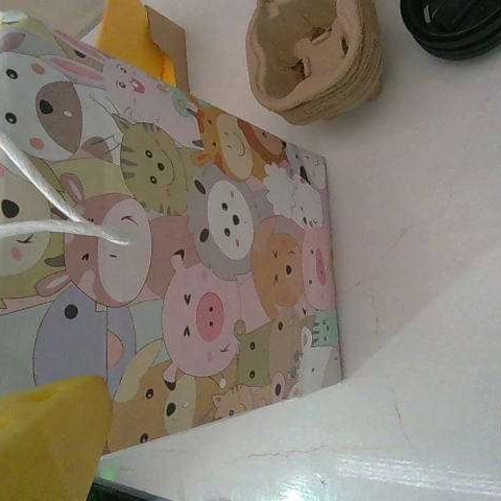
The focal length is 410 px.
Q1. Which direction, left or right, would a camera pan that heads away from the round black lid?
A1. Left.

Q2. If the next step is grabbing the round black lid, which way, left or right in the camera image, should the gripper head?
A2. Right.

